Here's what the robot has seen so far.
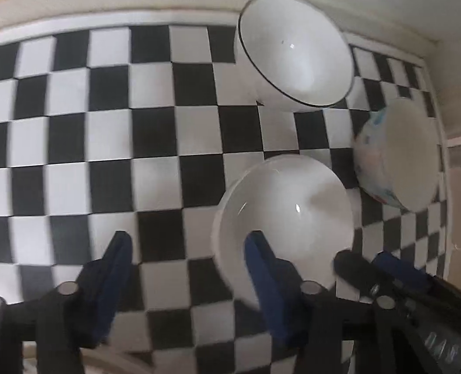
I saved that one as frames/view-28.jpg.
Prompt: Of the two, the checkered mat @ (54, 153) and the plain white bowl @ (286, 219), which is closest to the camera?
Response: The checkered mat.

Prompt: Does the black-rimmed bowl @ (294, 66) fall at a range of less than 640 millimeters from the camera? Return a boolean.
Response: True

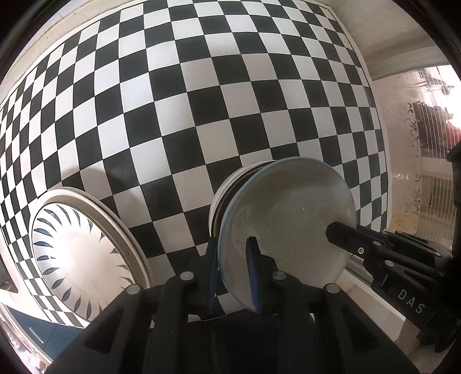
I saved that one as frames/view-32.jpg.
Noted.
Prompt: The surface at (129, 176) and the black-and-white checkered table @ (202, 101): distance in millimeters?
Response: 120 millimeters.

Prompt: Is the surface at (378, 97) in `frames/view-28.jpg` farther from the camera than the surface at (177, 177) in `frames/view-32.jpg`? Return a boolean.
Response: True

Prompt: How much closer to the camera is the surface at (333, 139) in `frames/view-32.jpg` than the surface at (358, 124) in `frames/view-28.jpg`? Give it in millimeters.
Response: 65 millimeters.

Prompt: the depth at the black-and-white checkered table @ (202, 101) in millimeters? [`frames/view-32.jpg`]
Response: 180 millimeters.

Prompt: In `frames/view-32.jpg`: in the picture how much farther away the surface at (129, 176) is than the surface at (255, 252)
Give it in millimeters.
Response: 80 millimeters.

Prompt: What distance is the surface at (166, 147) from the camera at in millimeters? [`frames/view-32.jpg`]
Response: 183 millimeters.

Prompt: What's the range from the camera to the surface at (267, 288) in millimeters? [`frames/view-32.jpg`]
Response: 72 millimeters.

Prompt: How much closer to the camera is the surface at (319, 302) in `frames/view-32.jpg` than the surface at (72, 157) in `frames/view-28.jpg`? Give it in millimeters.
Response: 128 millimeters.

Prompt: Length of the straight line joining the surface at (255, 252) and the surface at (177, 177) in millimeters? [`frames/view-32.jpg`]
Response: 130 millimeters.

